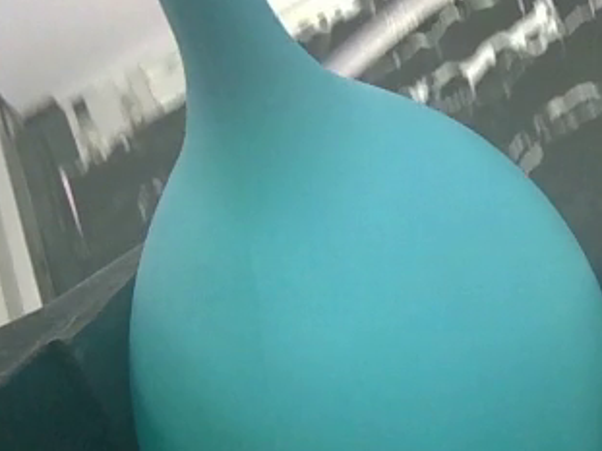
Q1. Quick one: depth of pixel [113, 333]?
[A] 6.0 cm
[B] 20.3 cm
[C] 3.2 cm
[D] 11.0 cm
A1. D

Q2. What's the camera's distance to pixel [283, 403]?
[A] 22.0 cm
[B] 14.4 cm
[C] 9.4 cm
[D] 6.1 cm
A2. C

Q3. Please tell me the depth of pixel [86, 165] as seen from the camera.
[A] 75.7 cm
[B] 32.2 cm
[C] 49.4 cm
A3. C

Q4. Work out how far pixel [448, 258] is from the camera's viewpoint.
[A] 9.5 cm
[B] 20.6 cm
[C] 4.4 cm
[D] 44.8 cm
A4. A

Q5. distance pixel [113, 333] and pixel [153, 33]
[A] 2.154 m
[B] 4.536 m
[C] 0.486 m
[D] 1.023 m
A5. C

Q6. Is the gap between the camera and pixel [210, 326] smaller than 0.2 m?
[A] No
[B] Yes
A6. B

